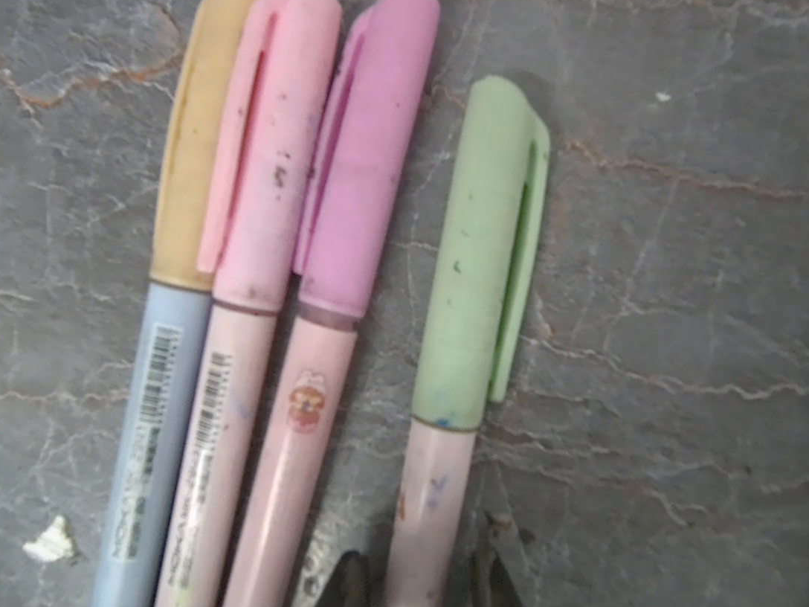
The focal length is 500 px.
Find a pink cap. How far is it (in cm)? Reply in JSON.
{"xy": [374, 101], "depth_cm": 9.1}
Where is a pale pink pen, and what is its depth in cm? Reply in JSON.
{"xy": [279, 79], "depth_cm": 9.1}
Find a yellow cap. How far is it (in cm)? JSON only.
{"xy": [200, 95], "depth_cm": 9.3}
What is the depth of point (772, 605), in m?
0.092
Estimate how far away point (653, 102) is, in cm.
9.8
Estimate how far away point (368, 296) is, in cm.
9.4
